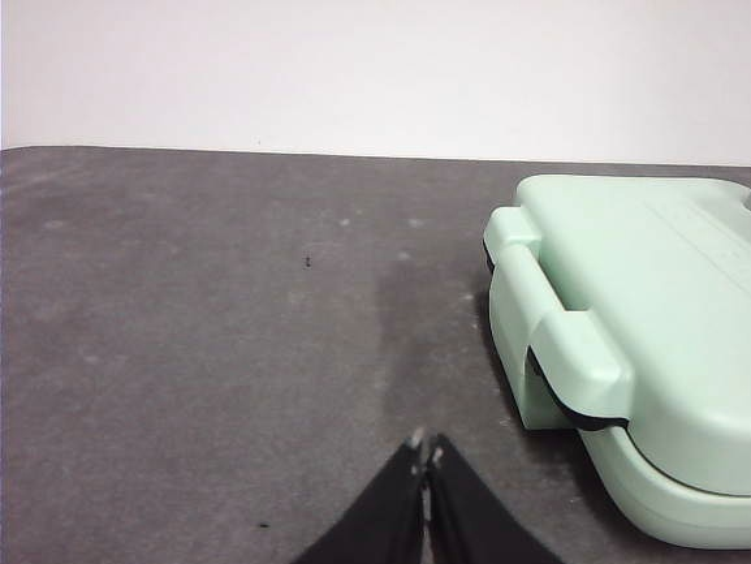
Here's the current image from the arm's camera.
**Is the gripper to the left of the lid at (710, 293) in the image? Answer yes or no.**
yes

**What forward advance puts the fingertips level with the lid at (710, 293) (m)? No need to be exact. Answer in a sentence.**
The forward offset of the lid at (710, 293) from the gripper's fingertips along the tool axis is 0.15 metres.

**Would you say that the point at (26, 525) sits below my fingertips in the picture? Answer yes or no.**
Yes.

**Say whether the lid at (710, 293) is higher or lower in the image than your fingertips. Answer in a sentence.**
In the image, the lid at (710, 293) appears higher than the fingertips.

